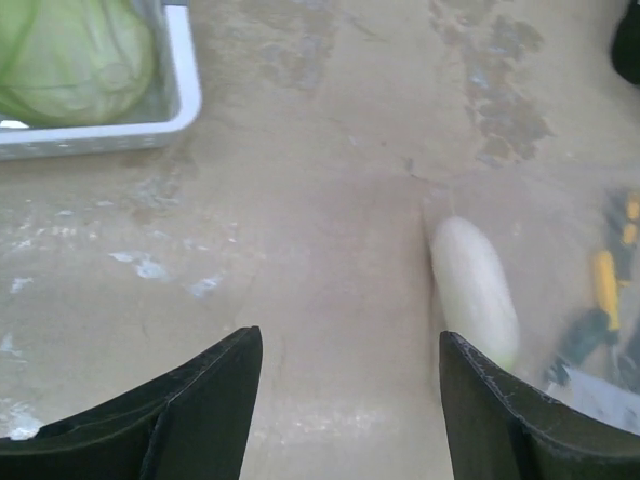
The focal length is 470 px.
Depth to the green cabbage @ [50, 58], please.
21.3 centimeters
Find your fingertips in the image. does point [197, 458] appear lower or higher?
lower
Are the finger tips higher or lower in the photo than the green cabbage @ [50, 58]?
lower
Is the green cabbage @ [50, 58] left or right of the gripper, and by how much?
14.2 centimeters left
